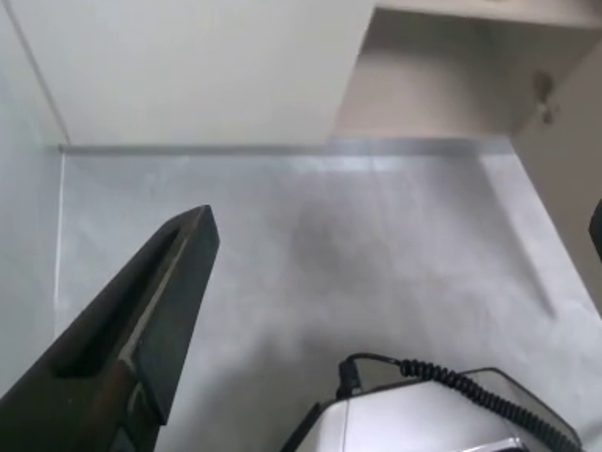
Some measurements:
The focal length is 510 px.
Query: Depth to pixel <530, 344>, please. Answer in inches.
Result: 34.1 inches
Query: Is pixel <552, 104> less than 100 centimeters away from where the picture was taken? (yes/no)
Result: yes
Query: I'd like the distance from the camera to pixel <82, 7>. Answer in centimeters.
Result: 54.8 centimeters
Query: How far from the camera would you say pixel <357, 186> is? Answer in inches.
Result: 36.9 inches
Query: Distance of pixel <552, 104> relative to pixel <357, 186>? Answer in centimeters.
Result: 37.6 centimeters
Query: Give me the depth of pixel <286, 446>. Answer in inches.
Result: 23.2 inches
